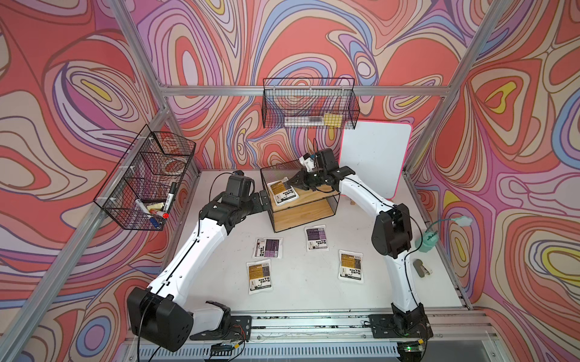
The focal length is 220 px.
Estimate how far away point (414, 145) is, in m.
1.15
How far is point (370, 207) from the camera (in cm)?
61.7
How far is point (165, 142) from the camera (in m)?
0.98
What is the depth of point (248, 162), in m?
1.23
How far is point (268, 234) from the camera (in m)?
0.98
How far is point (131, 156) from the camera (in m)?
0.75
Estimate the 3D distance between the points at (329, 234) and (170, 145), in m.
0.81
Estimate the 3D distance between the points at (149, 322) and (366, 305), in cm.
67.9
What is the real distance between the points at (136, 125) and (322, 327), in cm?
96.7
